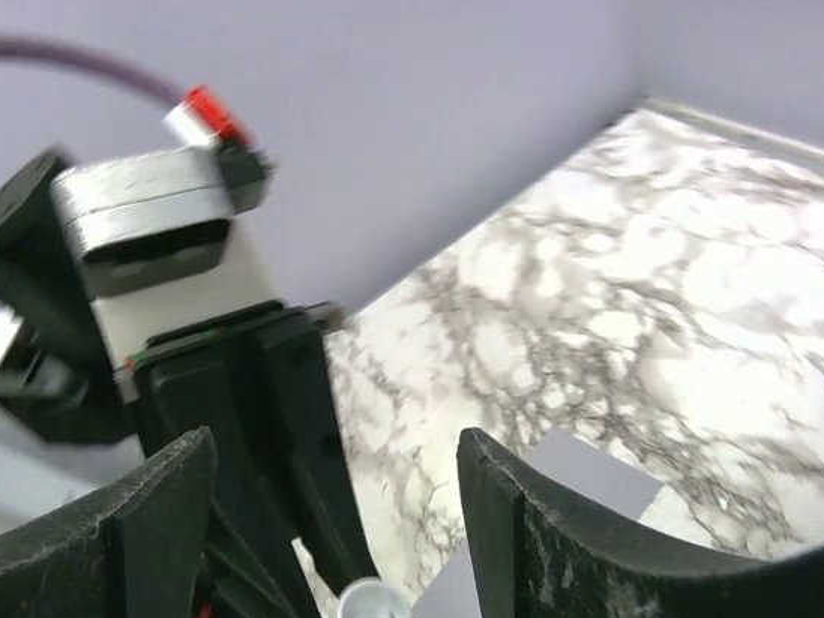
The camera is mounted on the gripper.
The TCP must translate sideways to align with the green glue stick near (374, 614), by 10mm right.
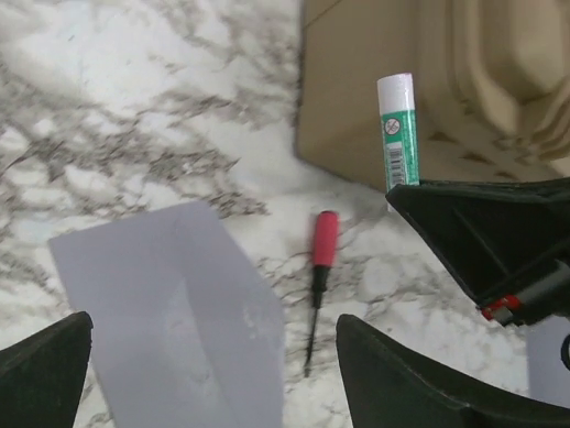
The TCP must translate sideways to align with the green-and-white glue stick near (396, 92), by 105mm right.
